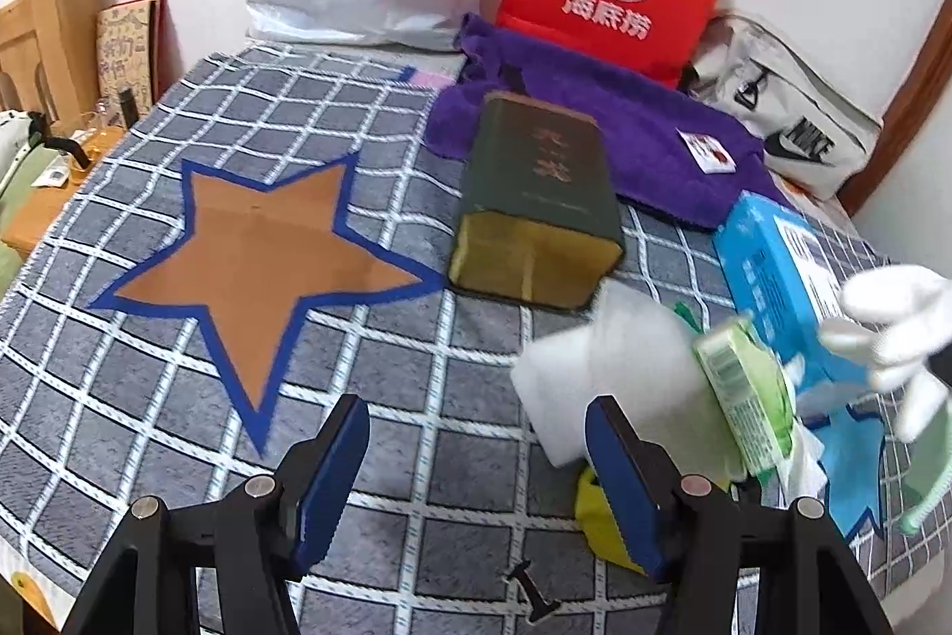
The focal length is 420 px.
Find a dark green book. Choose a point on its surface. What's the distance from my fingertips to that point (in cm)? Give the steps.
Where the fingertips would meet: at (477, 405), depth ~ 13.1 cm
Dark green book: at (539, 219), depth ~ 17.8 cm
Forward = object depth - fingertip depth = 17.8 - 13.1 = 4.7 cm
Right of the fingertips ~ 2.7 cm
Down from the fingertips ~ -6.7 cm
Total distance = sqrt(forward**2 + right**2 + down**2) = sqrt(4.7**2 + 2.7**2 + (-6.7)**2) = 8.6 cm
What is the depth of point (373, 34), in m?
0.348
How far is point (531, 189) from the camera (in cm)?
18.8
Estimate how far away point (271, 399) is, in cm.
16.5
